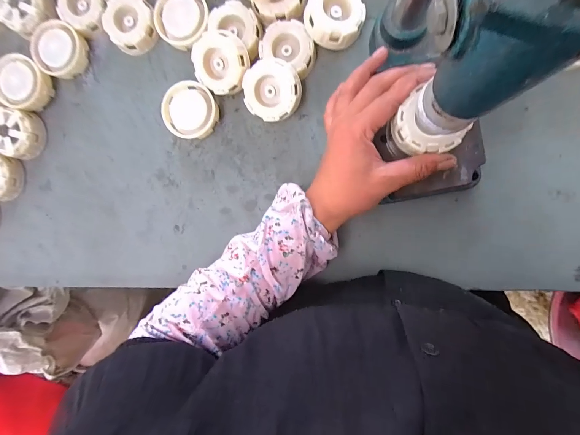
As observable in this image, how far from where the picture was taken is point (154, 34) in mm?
345

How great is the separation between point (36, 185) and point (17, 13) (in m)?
0.211

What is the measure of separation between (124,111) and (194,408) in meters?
0.346

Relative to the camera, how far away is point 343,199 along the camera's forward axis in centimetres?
26.6

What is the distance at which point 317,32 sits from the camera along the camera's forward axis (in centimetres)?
30.3

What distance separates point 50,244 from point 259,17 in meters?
0.390

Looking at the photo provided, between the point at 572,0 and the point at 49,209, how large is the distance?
1.628 ft

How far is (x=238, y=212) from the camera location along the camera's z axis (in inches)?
13.67

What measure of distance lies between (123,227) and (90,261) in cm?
6.8

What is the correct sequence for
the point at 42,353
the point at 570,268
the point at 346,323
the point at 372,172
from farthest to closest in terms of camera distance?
the point at 42,353 → the point at 570,268 → the point at 372,172 → the point at 346,323

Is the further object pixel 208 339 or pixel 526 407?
pixel 208 339

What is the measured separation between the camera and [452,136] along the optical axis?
24.0 cm

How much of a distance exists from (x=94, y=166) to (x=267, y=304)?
28.9 cm

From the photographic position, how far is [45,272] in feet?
1.243

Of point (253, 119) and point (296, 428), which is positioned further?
point (253, 119)

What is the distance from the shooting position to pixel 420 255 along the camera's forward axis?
0.327 m

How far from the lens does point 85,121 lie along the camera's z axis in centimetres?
36.6

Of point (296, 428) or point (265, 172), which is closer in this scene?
point (296, 428)

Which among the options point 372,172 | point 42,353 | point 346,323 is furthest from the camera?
point 42,353

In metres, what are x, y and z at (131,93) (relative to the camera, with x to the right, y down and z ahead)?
(-0.200, -0.157, 0.360)

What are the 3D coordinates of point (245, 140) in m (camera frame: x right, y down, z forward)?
(-0.053, -0.093, 0.344)

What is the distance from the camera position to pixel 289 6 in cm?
31.3

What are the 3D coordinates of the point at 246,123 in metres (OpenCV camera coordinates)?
(-0.052, -0.112, 0.341)
